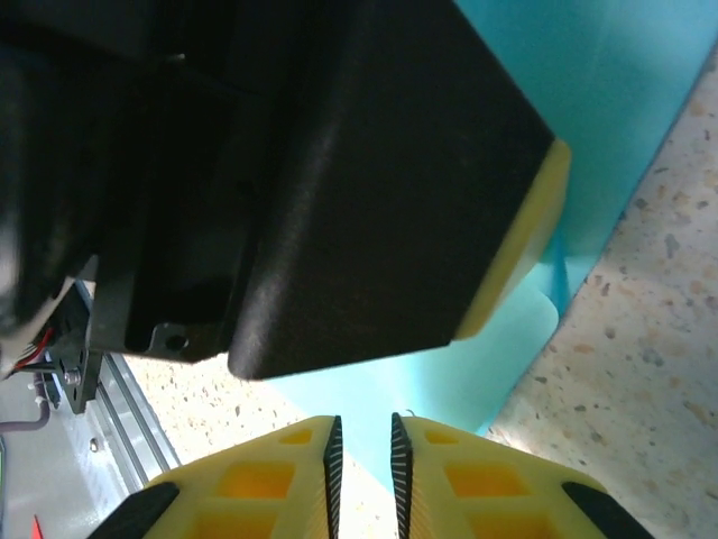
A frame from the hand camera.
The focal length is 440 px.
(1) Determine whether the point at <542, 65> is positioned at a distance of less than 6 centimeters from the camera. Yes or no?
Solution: no
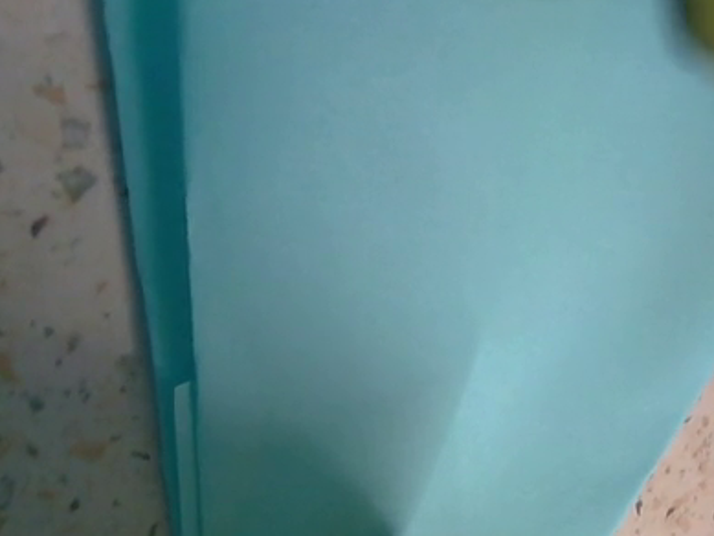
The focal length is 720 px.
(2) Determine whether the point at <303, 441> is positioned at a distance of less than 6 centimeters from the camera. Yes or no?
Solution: no
